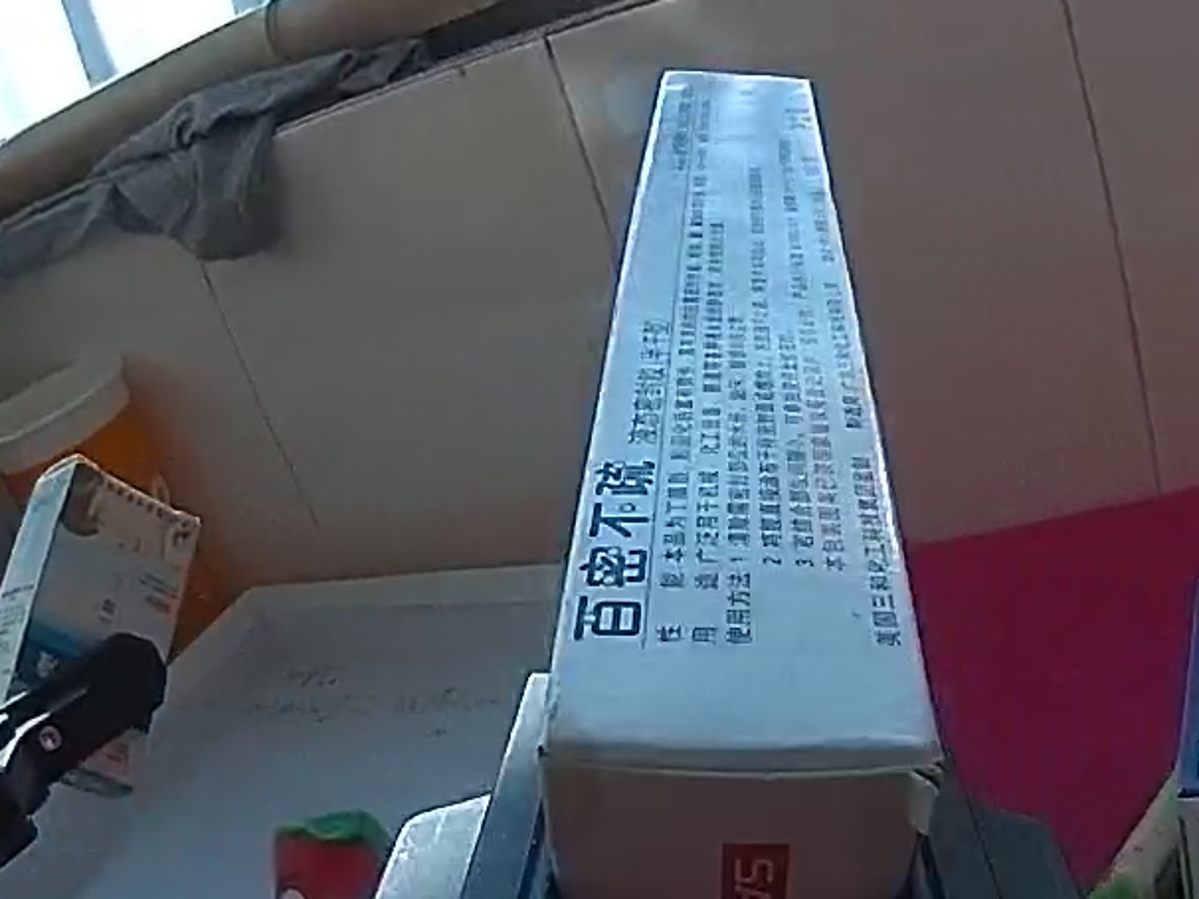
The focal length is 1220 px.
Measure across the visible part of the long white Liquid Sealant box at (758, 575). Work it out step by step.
Real span: about 2.7 cm
Edges: (570, 557), (907, 590)
Span in pixels = sqrt((907 - 570)^2 + (590 - 557)^2) = 339 px
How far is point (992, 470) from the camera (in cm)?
51.0
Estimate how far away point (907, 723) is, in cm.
8.5
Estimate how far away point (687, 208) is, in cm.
16.2
